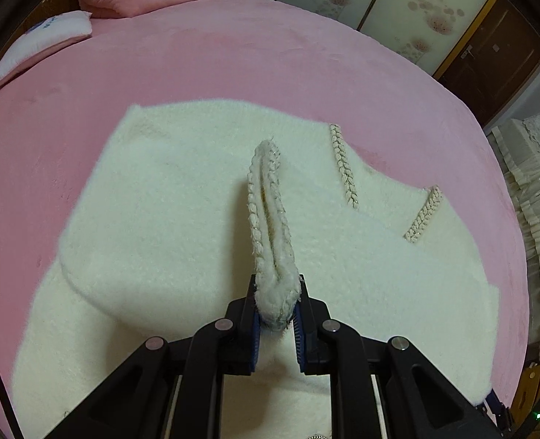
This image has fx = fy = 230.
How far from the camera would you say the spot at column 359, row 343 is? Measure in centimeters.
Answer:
about 6.5 cm
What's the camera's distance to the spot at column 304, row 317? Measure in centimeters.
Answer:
about 8.4 cm
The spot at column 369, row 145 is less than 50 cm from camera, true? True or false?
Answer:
true
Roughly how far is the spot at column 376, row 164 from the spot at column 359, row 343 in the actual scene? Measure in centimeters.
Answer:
about 25.1 cm
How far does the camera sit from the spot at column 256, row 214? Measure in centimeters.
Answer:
about 11.9 cm
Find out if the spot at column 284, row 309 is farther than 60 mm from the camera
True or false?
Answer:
true
